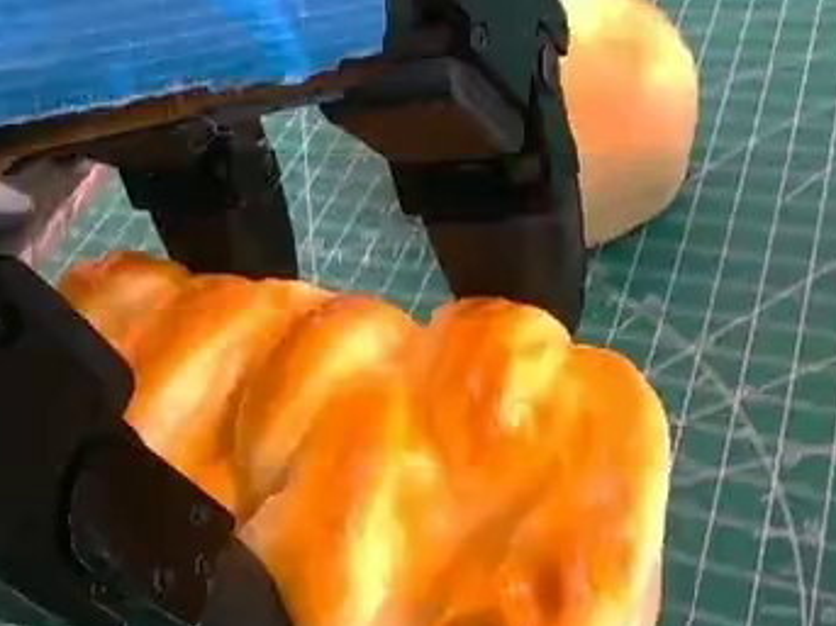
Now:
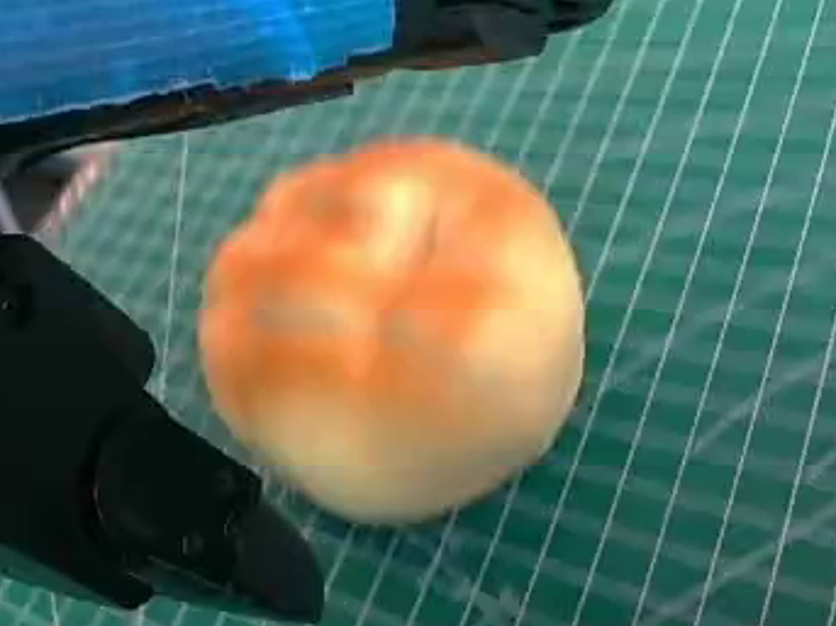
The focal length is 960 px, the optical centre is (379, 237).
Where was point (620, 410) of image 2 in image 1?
[720, 182]
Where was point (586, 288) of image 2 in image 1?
hidden
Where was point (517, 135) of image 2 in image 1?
hidden
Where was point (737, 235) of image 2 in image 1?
[792, 77]
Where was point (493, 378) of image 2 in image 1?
[658, 111]
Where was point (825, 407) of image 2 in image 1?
out of view
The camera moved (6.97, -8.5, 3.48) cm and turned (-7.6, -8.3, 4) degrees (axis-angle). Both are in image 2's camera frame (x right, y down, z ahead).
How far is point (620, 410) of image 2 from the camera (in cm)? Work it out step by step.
Match in image 1: (720, 182)
Lens distortion: small
Without the rotation = (720, 182) rotated by (7.6, 8.3, -4) degrees = (885, 13)
Shift in y = 13 − 410 = -397 px
Pixels from centre = 13 − 237 = -224 px
Depth = (focal length × move down − pixels from centre × move ahead) / shift = (960 × (-8.5) − (-224) × 3.48) / (-397) = (-8160 − (-779.52)) / (-397) = -7380.48 / (-397) = 18.6 cm
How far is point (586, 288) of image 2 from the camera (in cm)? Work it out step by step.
Match in image 1: hidden, so can't triangulate
Depth by eye ≈ 20.4 cm
